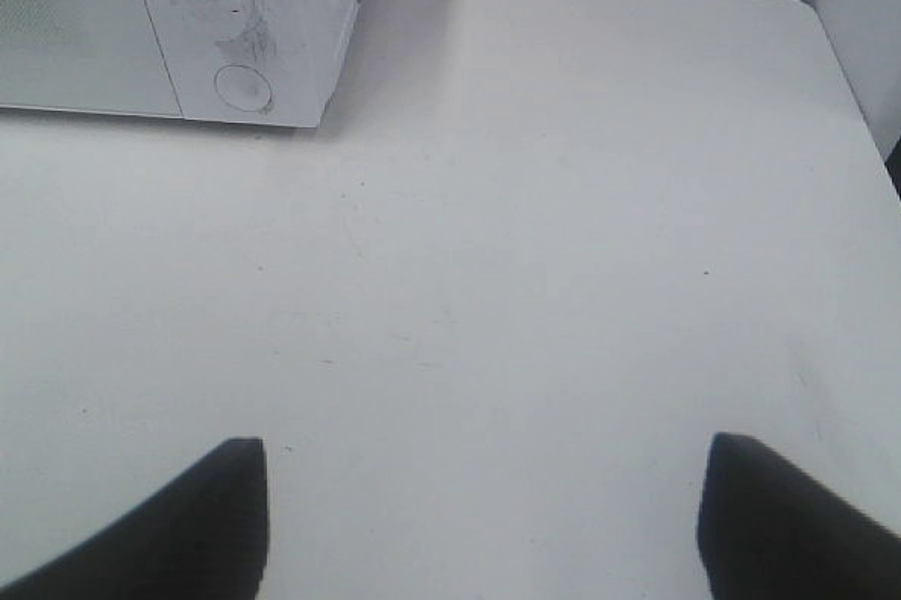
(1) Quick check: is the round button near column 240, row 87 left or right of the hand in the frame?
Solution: Left
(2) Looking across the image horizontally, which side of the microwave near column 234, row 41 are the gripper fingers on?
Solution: Right
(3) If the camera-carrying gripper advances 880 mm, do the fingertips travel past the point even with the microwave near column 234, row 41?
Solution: Yes
